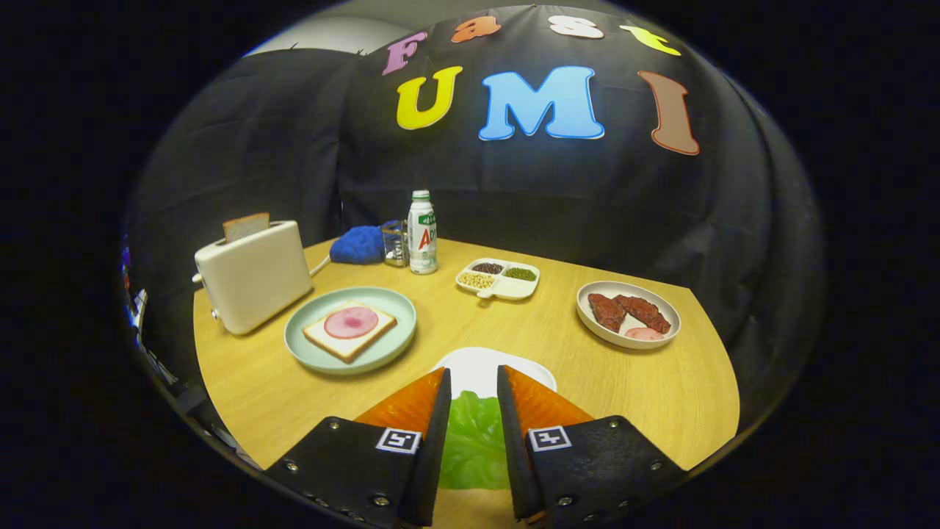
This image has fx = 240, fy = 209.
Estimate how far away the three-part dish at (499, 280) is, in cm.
49.2
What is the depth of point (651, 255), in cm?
53.2
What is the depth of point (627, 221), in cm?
52.6
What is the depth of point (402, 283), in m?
0.490
